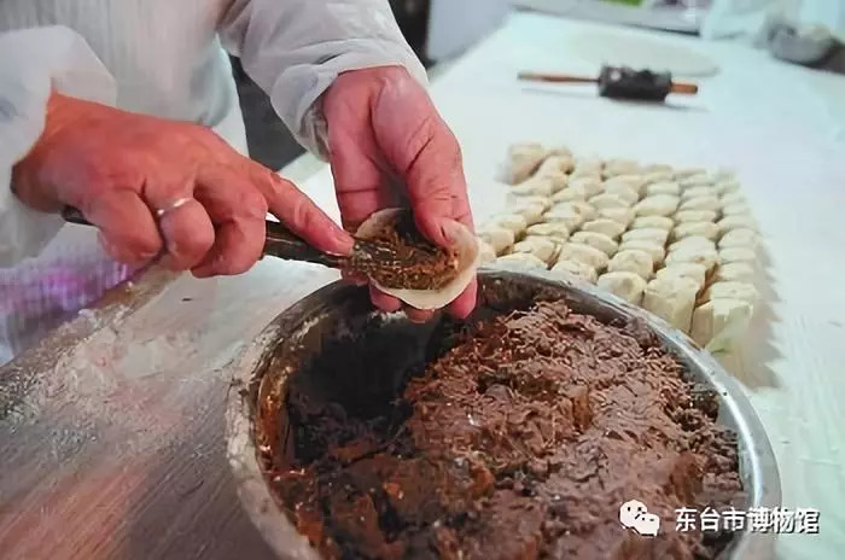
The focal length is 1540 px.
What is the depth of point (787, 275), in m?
1.220
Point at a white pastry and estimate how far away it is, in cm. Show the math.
Position in the image: (721, 324)
Edge pixels: (693, 339), (752, 304)
Size in the image = √((752 - 693)² + (339 - 304)²) = 69 px
True size ≈ 4.8 cm
Depth = focal length · true size / size in the image = 1540 · 4.8 / 69 = 107.1 cm
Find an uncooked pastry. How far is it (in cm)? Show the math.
Position in the image: (430, 295)
Edge pixels: (357, 228), (468, 284)
Size in the image = √((468 - 357)² + (284 - 228)²) = 124 px
True size ≈ 7.3 cm
Depth = focal length · true size / size in the image = 1540 · 7.3 / 124 = 90.7 cm
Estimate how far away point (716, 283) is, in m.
1.123
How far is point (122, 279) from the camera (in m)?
1.104
